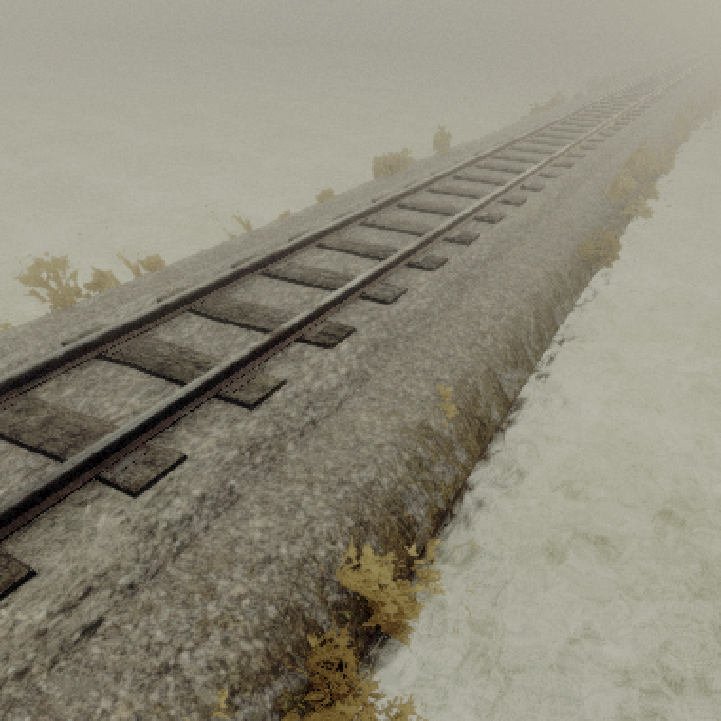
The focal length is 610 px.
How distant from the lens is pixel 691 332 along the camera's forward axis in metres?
10.3

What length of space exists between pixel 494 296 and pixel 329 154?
15.9 m

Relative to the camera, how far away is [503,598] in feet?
16.8

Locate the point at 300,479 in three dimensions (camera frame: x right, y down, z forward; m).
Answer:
(-0.49, 1.01, 5.03)

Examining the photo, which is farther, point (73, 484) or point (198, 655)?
point (73, 484)

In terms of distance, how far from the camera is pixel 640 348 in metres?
9.77

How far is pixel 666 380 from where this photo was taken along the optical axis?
29.1 feet

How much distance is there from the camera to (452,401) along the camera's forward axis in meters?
6.29

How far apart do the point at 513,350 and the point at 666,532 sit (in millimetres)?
2814

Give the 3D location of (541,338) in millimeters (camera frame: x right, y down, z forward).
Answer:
(2528, -274, 8404)

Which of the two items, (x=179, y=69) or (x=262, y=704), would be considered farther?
(x=179, y=69)

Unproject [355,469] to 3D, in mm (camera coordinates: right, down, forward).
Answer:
(-33, 951, 5142)

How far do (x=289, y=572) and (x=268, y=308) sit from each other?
4049 millimetres

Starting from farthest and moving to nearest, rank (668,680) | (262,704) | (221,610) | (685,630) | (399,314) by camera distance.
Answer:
(399,314) → (685,630) → (668,680) → (221,610) → (262,704)

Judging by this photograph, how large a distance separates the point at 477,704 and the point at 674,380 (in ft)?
21.1

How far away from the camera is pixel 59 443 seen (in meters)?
5.10

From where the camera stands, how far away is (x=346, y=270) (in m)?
8.92

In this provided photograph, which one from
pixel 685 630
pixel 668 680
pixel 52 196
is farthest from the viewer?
pixel 52 196

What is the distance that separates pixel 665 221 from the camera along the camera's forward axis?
15.9 metres

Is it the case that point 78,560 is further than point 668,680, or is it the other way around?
point 668,680
